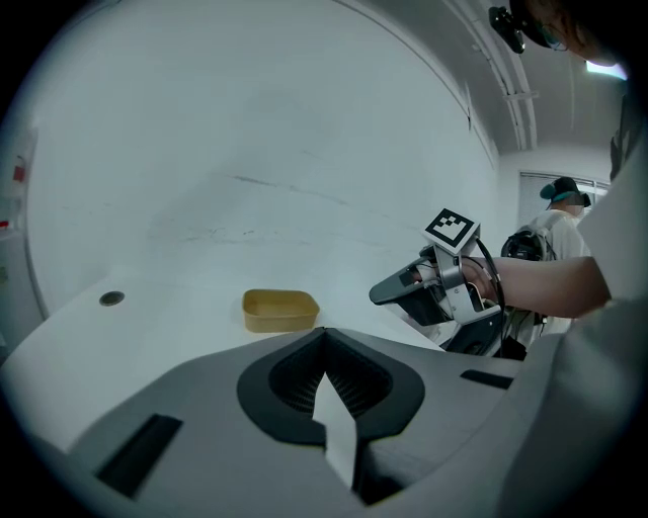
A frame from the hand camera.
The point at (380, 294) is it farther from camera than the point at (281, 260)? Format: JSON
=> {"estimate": false}
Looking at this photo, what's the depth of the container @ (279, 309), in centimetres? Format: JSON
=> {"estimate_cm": 38.2}
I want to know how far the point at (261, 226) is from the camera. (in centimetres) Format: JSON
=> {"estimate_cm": 38.8}
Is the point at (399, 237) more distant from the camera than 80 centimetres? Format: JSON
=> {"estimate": false}
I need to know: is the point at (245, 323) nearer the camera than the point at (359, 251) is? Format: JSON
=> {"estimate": true}
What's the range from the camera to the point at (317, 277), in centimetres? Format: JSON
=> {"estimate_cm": 49.8}
